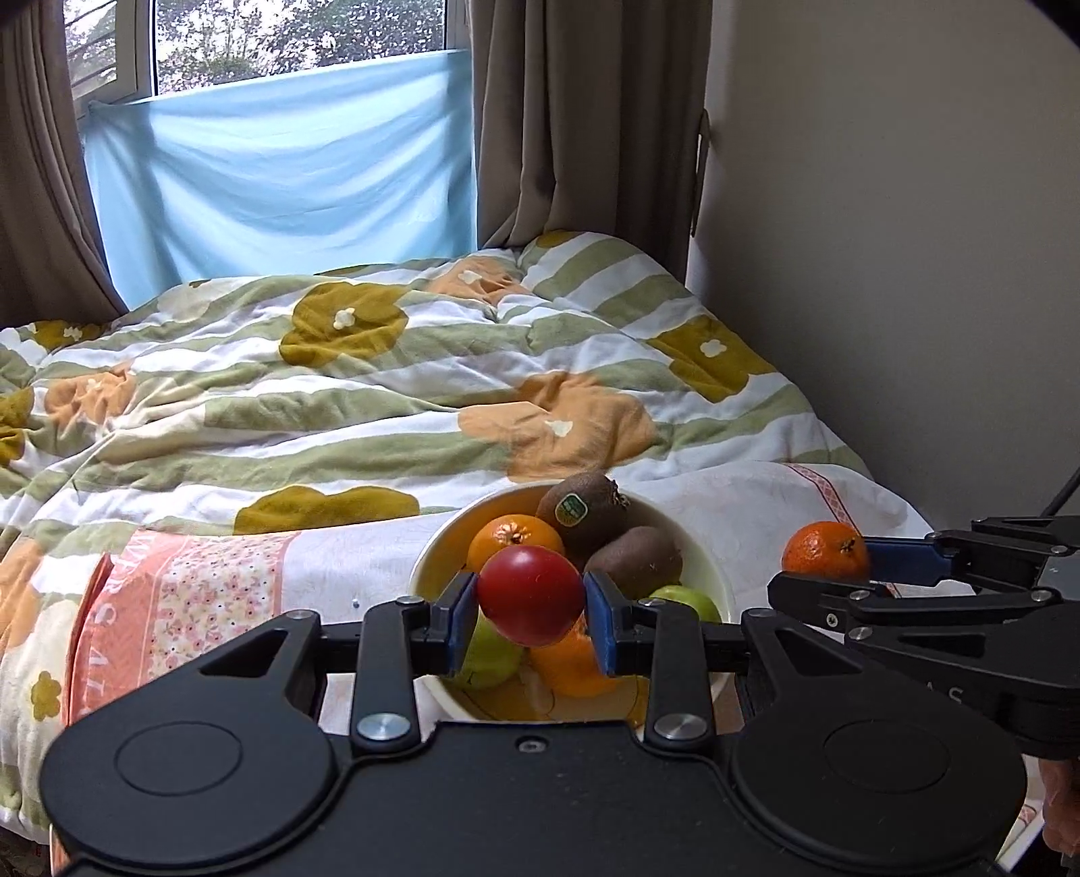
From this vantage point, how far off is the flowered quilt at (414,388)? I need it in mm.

Depth: 776mm.

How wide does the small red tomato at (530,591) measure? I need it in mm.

It measures about 31mm.

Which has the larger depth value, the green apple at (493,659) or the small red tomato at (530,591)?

My answer is the green apple.

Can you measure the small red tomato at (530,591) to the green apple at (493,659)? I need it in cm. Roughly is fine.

Around 13cm, point to point.

